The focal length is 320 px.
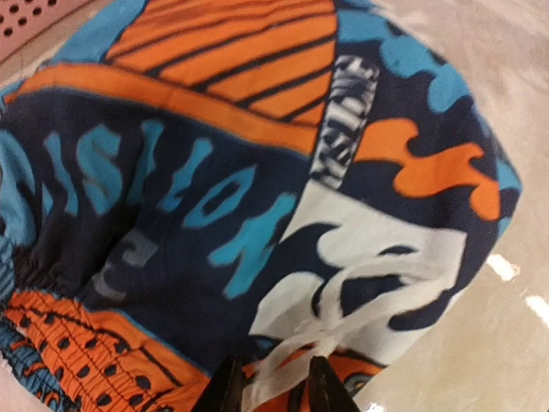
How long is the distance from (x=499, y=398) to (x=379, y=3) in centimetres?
29.3

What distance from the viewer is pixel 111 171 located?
95mm

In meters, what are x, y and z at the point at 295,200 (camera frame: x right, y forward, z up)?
(0.007, 0.097, 0.002)

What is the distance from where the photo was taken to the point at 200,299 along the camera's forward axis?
0.10 m

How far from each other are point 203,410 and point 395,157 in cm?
10.5

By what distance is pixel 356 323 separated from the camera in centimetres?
10.4

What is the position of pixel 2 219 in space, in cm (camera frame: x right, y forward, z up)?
(-9.8, 8.5, -0.5)

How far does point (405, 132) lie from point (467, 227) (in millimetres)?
44

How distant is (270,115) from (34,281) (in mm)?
106

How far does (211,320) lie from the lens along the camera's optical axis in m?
0.10

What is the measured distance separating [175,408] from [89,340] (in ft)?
0.13

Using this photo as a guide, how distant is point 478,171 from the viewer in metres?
0.11

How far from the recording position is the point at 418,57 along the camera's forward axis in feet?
0.39

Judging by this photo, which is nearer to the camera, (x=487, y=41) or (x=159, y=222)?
(x=159, y=222)

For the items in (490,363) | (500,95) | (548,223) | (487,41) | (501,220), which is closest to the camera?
(501,220)

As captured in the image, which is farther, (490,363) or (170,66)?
(490,363)

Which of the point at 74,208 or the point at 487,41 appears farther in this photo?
the point at 487,41

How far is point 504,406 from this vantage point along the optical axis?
124 millimetres

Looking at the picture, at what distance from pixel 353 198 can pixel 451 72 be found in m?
0.09

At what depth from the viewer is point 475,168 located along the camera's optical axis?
11.1 centimetres

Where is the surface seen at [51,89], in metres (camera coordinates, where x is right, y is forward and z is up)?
(-0.078, 0.088, 0.041)

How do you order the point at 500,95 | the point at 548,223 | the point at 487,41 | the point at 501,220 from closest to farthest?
the point at 501,220 < the point at 548,223 < the point at 500,95 < the point at 487,41

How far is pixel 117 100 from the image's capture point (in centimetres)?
9.2
